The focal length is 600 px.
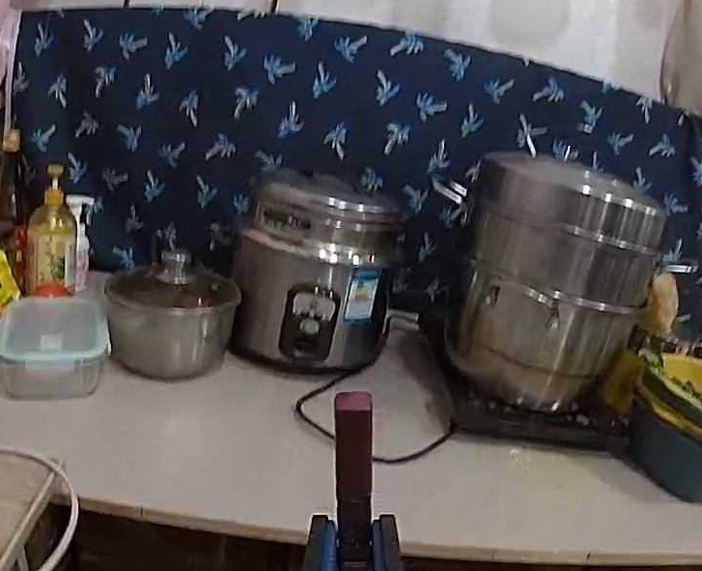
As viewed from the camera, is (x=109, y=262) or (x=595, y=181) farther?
(x=109, y=262)

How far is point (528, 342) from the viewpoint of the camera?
2.442 feet

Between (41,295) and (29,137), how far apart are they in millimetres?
374

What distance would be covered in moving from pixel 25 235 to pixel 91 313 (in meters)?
0.218

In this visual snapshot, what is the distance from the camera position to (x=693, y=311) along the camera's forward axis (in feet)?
3.318

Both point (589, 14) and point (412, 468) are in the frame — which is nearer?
point (412, 468)

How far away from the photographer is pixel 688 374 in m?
0.824

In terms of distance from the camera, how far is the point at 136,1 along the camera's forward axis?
101.1cm

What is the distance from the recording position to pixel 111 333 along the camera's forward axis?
757mm

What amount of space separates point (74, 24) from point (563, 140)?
0.910 metres

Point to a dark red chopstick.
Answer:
[352,482]

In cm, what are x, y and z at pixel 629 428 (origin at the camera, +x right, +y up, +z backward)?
(42.0, -20.3, -80.5)

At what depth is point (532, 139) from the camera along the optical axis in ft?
3.360

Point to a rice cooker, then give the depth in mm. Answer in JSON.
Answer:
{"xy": [319, 280], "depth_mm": 791}

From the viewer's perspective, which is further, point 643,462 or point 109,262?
point 109,262

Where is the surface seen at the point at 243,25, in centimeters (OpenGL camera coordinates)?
(-18.1, 45.2, -94.6)

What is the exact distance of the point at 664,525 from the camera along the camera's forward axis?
0.644m

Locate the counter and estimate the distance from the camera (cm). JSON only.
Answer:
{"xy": [195, 444], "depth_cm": 63.8}

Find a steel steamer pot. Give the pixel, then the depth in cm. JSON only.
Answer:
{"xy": [559, 280], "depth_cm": 71.3}

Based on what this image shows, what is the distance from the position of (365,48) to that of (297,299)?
0.471 meters

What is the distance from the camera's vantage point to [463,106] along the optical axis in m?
1.001
